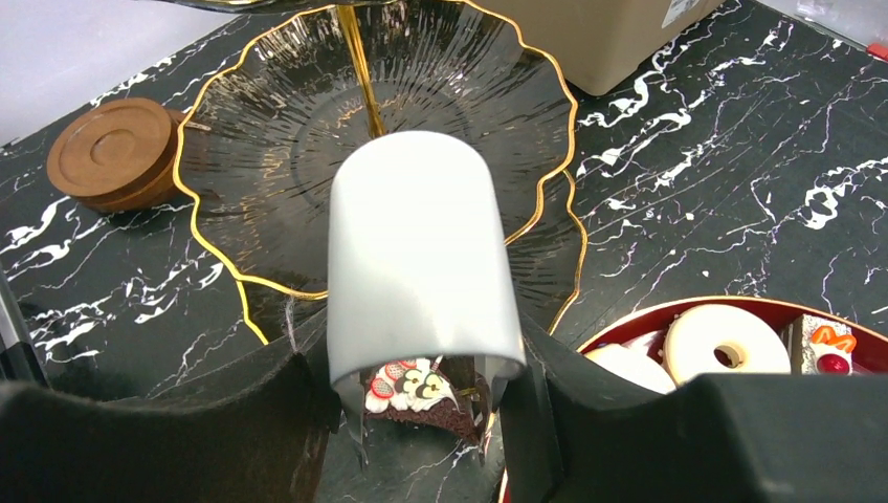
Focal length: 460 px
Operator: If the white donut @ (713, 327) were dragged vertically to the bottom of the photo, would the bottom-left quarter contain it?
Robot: No
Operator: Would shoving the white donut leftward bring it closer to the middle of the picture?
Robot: Yes
